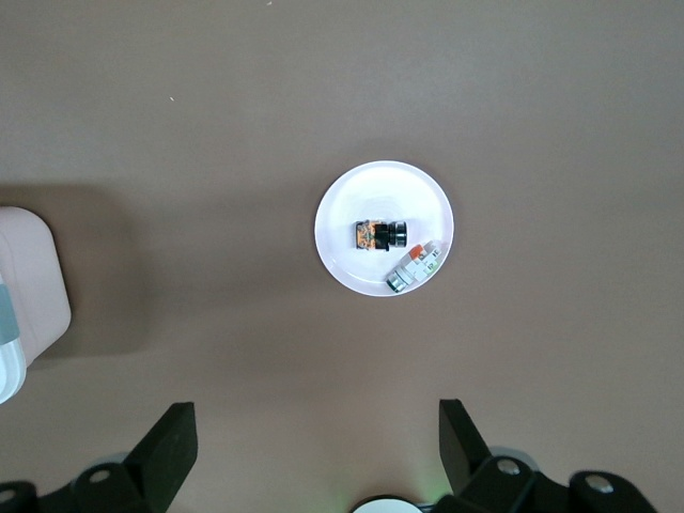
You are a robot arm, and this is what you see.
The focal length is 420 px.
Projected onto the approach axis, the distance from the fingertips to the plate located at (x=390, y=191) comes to 0.40 m.
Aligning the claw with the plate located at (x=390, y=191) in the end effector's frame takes 0.08 m to the right and 0.10 m up.
